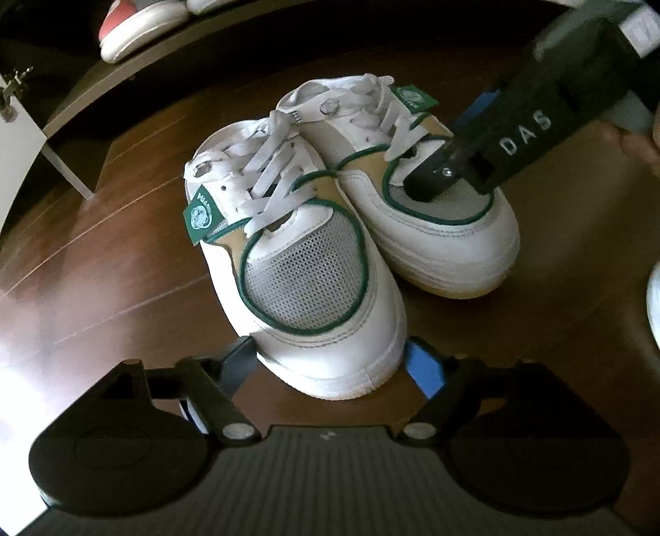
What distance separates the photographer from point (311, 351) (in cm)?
14.4

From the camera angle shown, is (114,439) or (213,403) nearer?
(114,439)

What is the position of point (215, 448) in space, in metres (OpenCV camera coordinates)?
(-0.026, 0.038, 0.057)

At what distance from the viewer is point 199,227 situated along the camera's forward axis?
15.8 cm

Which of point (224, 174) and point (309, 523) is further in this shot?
point (224, 174)

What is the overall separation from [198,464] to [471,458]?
55mm

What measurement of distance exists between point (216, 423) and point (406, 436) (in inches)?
1.76

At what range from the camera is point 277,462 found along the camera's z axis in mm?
52

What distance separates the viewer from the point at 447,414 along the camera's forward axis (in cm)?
6.8

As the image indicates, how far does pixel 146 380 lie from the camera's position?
81 millimetres

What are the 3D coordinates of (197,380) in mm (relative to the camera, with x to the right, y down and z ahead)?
(-43, 34, 87)

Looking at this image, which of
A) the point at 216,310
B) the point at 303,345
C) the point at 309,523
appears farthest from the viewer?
the point at 216,310

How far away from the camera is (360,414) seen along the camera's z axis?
0.614 ft

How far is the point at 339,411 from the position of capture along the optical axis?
0.625 feet

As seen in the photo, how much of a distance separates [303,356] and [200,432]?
0.087 metres

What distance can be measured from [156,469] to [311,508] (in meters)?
0.032

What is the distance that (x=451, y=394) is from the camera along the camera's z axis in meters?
0.078
